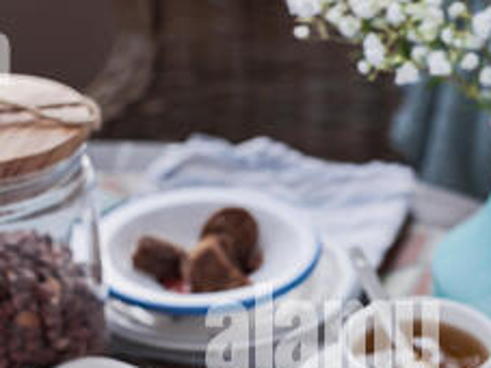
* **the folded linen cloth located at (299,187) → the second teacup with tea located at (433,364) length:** 32.4 cm
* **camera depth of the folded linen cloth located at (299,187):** 134.4 cm
